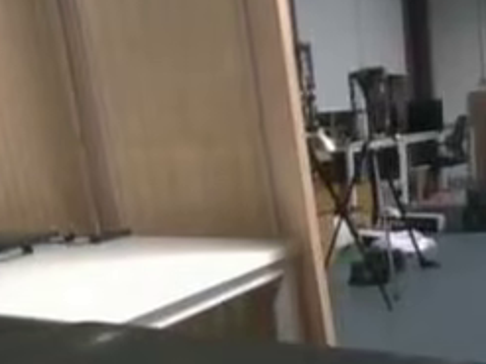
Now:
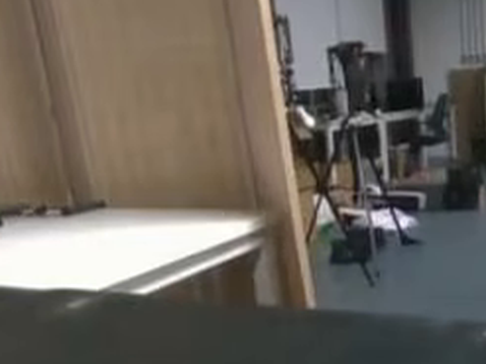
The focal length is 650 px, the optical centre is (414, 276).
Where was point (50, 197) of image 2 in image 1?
[78, 225]
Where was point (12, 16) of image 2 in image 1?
[45, 48]
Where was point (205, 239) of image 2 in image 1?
[227, 269]
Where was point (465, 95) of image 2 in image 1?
[484, 116]
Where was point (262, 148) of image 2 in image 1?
[283, 177]
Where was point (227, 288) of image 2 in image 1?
[247, 315]
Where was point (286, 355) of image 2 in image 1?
out of view
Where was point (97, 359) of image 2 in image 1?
out of view
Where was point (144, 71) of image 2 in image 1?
[171, 103]
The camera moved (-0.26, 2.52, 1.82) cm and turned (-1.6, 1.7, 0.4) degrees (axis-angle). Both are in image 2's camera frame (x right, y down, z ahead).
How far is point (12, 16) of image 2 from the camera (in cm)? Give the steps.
Same point in image 1: (45, 48)
Lens distortion: too large to triangulate
Depth by eye ≈ 209.6 cm
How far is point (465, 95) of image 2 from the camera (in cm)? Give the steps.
Same point in image 1: (484, 116)
Lens distortion: small
Without the rotation = (484, 116) rotated by (1.6, -1.7, -0.4) degrees = (464, 97)
Parallax in y = 97 − 95 = 2 px, too small to triangulate
Depth by eye ≈ 711.8 cm
